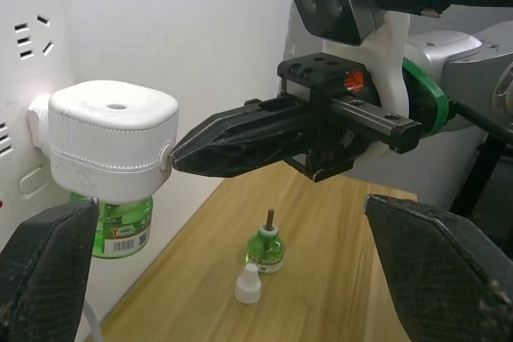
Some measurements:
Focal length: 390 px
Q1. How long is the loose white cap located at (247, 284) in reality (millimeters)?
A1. 43 mm

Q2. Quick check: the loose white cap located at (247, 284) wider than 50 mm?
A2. no

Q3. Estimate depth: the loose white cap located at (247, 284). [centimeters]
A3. 40.2 cm

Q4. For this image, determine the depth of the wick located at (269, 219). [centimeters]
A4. 42.3 cm

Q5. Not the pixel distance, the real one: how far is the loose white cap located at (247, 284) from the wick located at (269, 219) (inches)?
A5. 2.9 in

